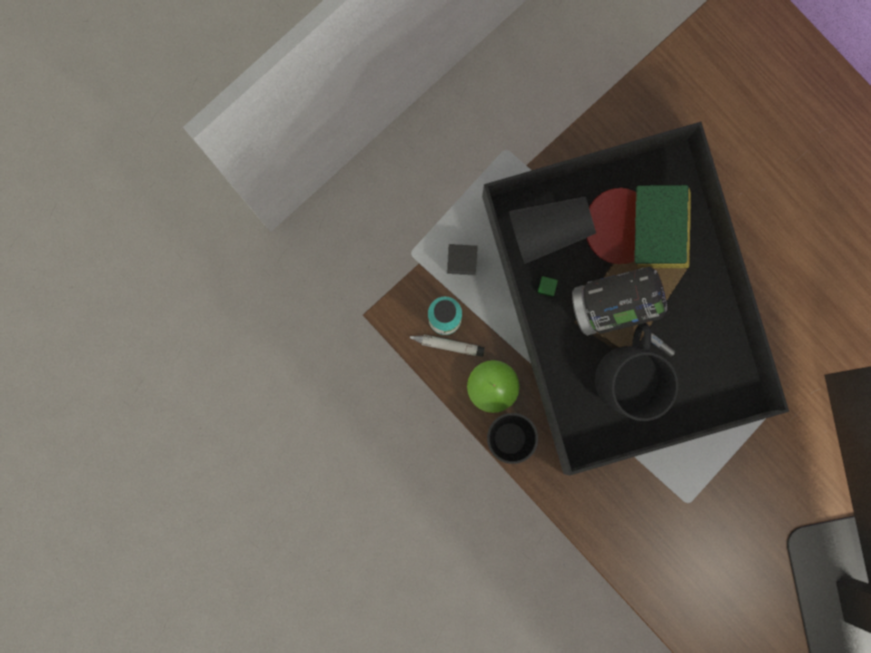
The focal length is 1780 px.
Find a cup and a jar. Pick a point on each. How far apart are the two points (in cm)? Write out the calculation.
Cup: at (551, 227), depth ≈ 231.9 cm
Jar: at (620, 301), depth ≈ 230.9 cm
Gap in the image plane ≈ 13.1 cm
Depth gap = 231.9 - 230.9 = 1.0 cm
Straight-line distance = √(gap in the image plane² + depth gap²) = √(13.1² + 1.0²) = 13.1 cm
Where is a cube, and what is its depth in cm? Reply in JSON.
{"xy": [547, 287], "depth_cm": 244.0}
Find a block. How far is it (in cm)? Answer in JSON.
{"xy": [462, 259], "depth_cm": 241.5}
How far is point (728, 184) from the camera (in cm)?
247.4
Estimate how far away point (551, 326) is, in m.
2.459
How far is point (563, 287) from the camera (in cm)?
246.2
